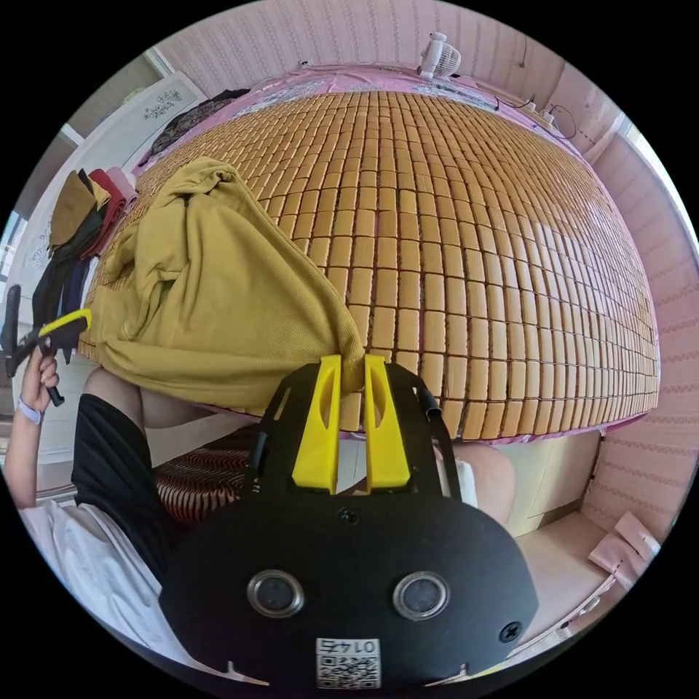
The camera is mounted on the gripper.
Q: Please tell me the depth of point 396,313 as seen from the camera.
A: I'd estimate 6.9 inches.
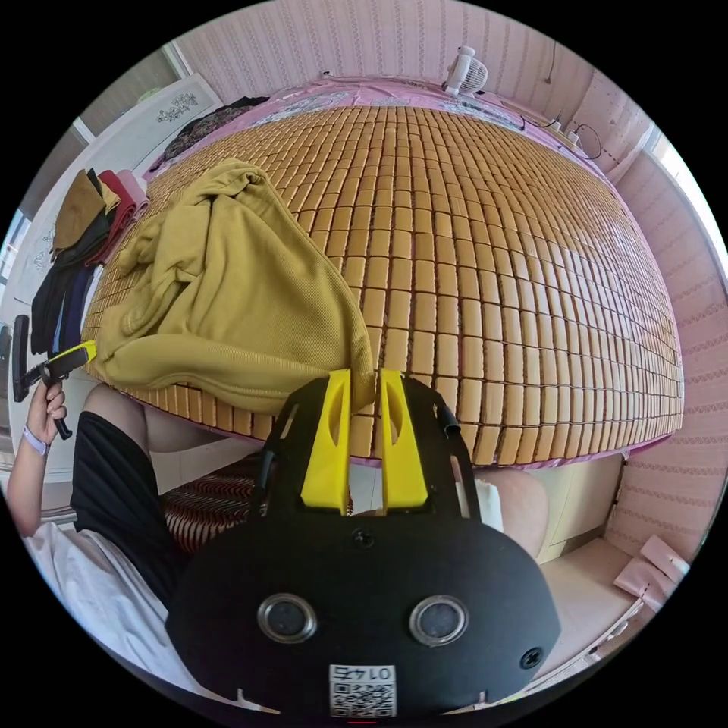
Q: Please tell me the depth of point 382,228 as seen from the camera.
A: I'd estimate 7.7 inches.
